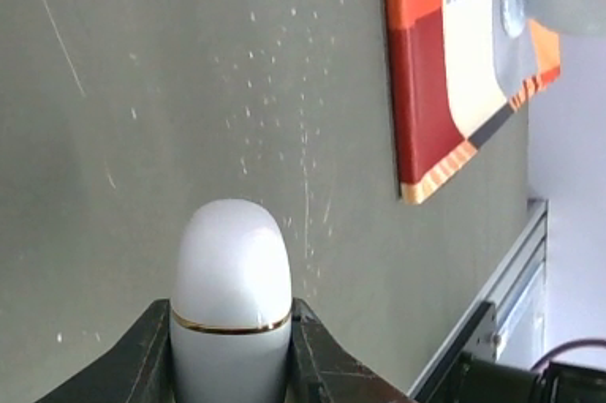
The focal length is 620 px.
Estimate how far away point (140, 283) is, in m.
0.224
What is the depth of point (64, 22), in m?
0.186
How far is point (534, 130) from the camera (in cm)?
67.0
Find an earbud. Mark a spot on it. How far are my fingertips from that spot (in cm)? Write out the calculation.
Where the fingertips would meet: at (230, 314), depth ≈ 14.9 cm
Earbud: at (230, 316), depth ≈ 10.7 cm
Ahead = object depth − fingertip depth = 10.7 − 14.9 = -4.2 cm
Right of the fingertips ≈ 0.0 cm
Down from the fingertips ≈ -0.5 cm
Straight-line distance = √(ahead² + right² + down²) = √((-4.2)² + 0.0² + (-0.5)²) = 4.2 cm
